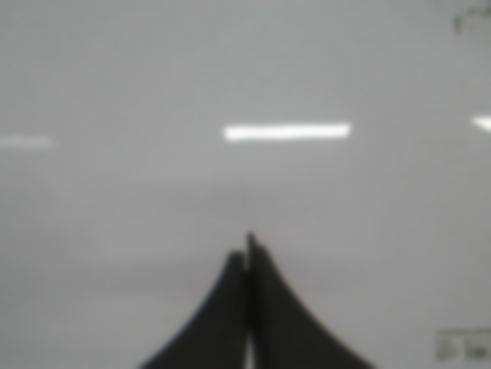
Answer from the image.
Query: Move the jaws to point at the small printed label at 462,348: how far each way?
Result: right: 7.2 inches; down: 7.2 inches
